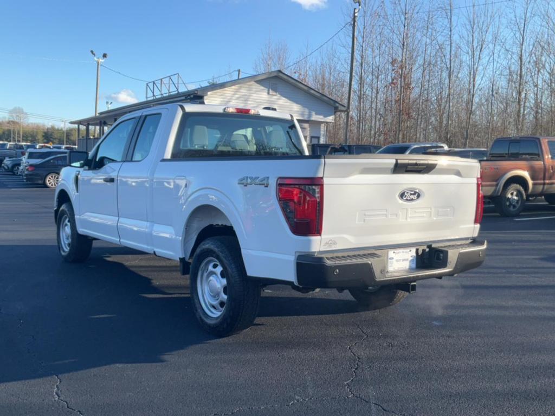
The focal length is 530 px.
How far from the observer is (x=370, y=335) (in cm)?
489

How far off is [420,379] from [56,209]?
629 centimetres

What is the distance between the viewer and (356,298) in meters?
5.69

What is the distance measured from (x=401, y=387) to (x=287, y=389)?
81cm

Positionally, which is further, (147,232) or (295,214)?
(147,232)

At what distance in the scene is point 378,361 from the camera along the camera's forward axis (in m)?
4.26

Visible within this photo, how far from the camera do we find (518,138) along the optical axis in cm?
1402

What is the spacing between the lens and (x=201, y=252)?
4.79 metres

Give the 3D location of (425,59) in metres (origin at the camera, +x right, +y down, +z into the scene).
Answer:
(9.17, -9.17, 32.94)

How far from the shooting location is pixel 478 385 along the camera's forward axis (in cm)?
379

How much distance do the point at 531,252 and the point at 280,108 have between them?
19.4 m

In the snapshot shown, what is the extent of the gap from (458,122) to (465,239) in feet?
103

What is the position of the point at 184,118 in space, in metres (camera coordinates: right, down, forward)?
(-0.99, -0.95, 5.67)

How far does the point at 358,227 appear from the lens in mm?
4055

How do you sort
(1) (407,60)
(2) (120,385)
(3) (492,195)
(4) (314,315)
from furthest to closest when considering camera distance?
(1) (407,60), (3) (492,195), (4) (314,315), (2) (120,385)

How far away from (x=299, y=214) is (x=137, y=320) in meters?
2.33

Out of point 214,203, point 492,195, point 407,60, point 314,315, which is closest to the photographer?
point 214,203

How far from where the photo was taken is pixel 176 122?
5605mm

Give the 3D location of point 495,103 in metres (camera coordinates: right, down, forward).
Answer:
(13.50, -6.51, 33.03)

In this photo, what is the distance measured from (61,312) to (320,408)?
3.19 meters

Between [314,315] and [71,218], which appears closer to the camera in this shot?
[314,315]

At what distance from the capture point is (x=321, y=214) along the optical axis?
3.83 m

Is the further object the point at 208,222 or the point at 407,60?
the point at 407,60
